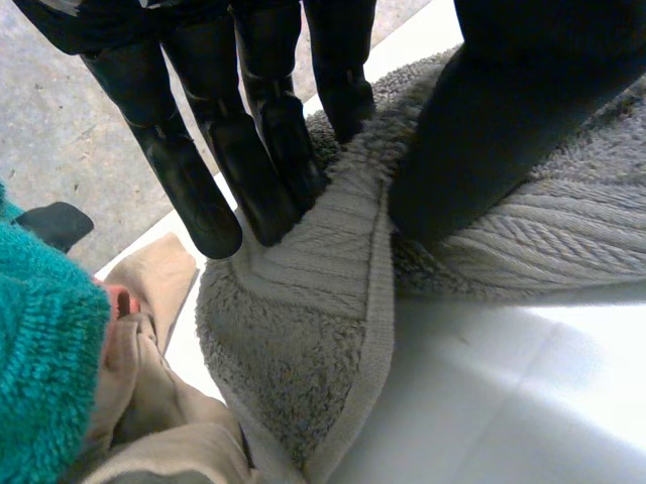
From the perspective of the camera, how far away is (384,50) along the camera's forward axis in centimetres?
61.8

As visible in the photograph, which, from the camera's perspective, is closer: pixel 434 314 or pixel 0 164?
pixel 434 314

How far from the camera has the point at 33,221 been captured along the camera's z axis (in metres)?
0.171

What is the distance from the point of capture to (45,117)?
0.479 m

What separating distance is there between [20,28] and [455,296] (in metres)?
0.575

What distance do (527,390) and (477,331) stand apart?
0.080 ft

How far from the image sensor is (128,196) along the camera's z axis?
0.539 meters

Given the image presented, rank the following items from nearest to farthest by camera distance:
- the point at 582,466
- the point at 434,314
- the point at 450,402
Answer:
the point at 582,466, the point at 450,402, the point at 434,314

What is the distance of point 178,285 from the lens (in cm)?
25.8

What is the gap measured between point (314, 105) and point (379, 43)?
228 millimetres

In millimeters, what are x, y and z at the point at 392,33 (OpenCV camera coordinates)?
(125, -391, 725)

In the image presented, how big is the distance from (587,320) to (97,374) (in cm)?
13.3

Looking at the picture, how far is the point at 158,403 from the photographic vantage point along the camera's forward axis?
15.6 cm

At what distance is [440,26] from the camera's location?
0.509 metres

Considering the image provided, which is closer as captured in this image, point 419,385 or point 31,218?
point 419,385

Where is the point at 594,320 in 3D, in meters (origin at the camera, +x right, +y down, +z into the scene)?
(0.073, 0.020, 0.106)

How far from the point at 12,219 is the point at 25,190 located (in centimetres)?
38.4

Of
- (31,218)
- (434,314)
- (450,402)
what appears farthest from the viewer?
(31,218)

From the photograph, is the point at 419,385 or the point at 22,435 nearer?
the point at 22,435

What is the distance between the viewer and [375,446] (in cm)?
11.2

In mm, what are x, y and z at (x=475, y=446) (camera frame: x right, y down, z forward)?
(38, 50, 98)

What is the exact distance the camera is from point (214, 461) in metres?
0.086

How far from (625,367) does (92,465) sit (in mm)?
142
